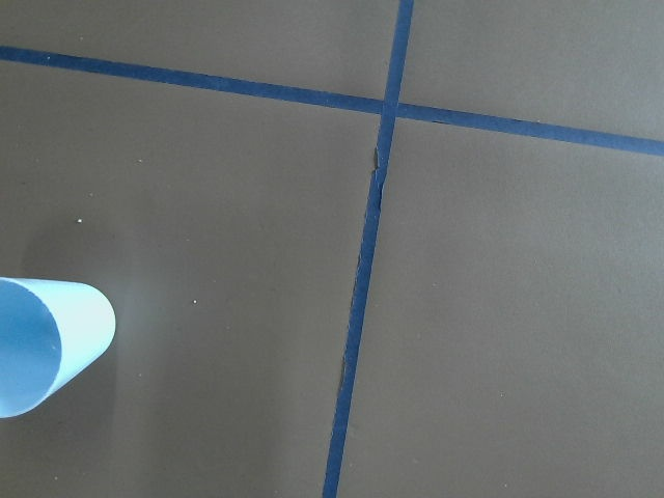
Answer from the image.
<question>I need the actual distance from point (437, 316) to point (395, 45), not the on-screen one.
A. 0.37 meters B. 0.19 meters</question>
<answer>B. 0.19 meters</answer>
<question>From point (607, 337), how far is point (431, 420)?
A. 0.14 meters B. 0.27 meters C. 0.03 meters D. 0.07 meters</question>
<answer>A. 0.14 meters</answer>
<question>Give the 3D distance separating point (5, 67) and point (195, 363).
A. 0.25 meters B. 0.42 meters</question>
<answer>A. 0.25 meters</answer>
<question>Tell me the distance from the camera to point (437, 316).
A. 0.09 meters B. 0.34 meters C. 0.17 meters</question>
<answer>B. 0.34 meters</answer>
